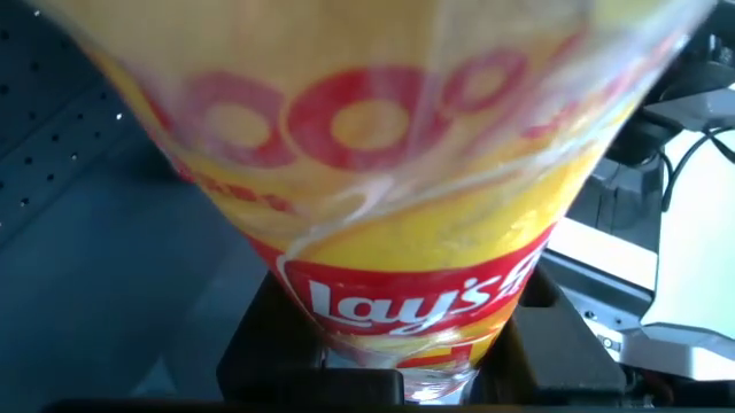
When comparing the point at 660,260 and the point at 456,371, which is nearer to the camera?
the point at 456,371

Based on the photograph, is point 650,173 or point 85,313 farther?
point 650,173

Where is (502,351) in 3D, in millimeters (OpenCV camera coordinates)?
(28, 29, 78)

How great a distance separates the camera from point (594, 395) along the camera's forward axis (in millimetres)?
62

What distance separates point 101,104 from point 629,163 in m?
0.562

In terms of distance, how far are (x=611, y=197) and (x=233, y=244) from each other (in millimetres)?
431

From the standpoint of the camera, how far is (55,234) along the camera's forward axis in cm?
28.7

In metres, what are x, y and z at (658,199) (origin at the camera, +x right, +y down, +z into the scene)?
(0.355, -0.015, 0.452)

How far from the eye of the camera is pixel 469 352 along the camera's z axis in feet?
0.250

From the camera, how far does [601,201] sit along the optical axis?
449mm

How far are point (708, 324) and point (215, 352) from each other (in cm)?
48.7

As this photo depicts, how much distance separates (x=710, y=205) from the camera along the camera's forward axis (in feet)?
1.483

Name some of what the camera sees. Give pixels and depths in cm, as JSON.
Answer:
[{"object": "pack", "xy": [391, 207], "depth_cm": 4.5}]

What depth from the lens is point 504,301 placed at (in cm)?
6.4

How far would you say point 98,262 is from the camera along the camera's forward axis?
0.282 m

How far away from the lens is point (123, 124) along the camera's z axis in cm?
32.5

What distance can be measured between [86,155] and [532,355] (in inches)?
14.01

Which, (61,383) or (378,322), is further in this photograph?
(61,383)
